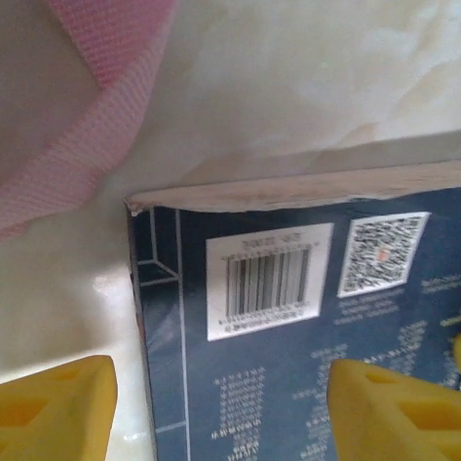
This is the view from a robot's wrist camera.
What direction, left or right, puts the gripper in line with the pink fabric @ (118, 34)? Left
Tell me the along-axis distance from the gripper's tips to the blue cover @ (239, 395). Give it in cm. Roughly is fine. 1 cm
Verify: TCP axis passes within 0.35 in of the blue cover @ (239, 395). No
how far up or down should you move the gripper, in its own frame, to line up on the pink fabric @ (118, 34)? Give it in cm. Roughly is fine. Up 7 cm
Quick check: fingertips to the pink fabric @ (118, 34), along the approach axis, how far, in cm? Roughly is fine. 1 cm
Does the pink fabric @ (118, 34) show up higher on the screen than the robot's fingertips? Yes
